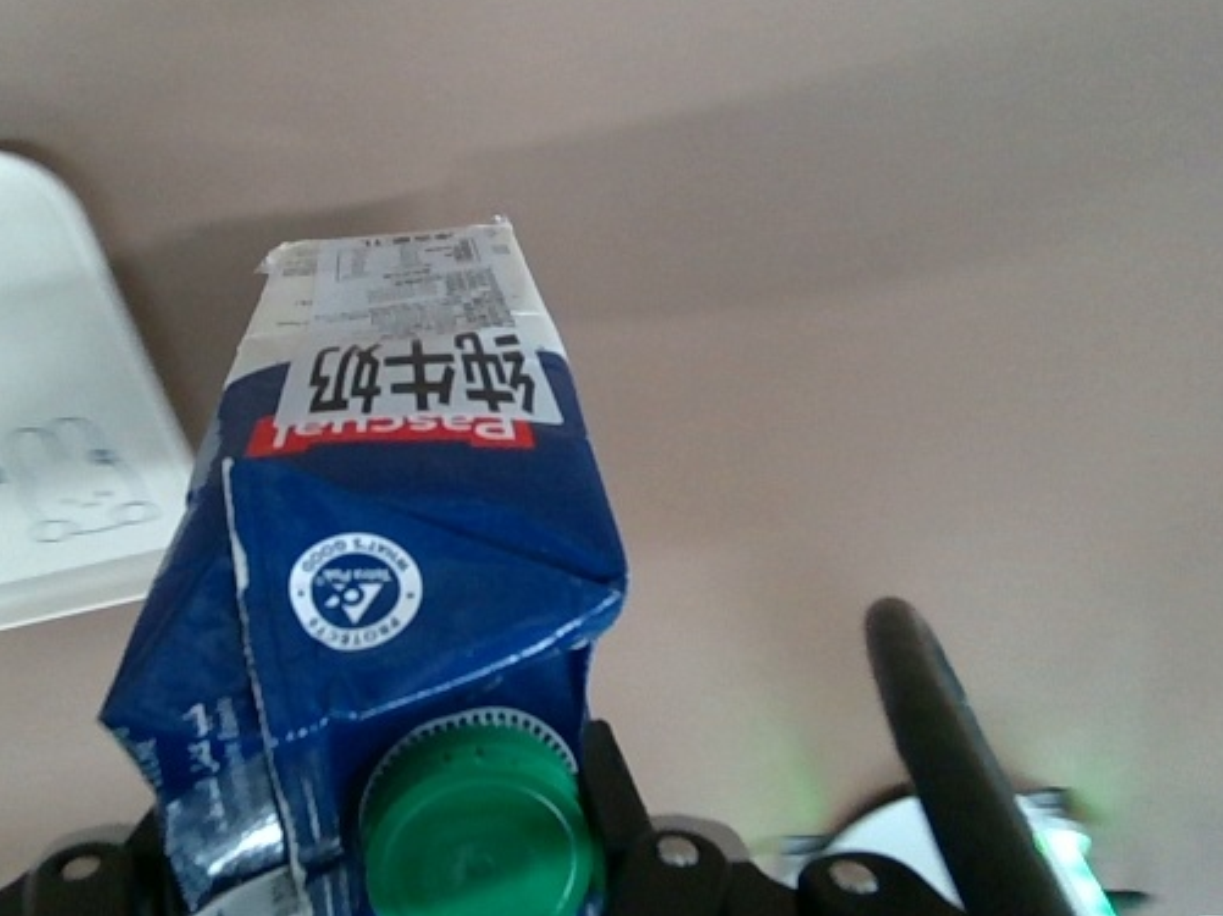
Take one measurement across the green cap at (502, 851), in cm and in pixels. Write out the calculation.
Real size ≈ 3.1 cm
Edges: (368, 893), (587, 826)
Apparent size = √((587 - 368)² + (893 - 826)²) = 229 px
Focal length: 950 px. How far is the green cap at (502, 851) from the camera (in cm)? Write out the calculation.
Distance = focal length · real size / apparent size = 950 · 3.1 / 229 = 12.9 cm
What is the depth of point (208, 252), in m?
0.39
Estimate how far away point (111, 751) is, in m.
0.55
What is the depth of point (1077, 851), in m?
0.61
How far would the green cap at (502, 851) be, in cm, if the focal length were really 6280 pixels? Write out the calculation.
Distance = focal length · real size / apparent size = 6280 · 3.1 / 229 = 85.0 cm
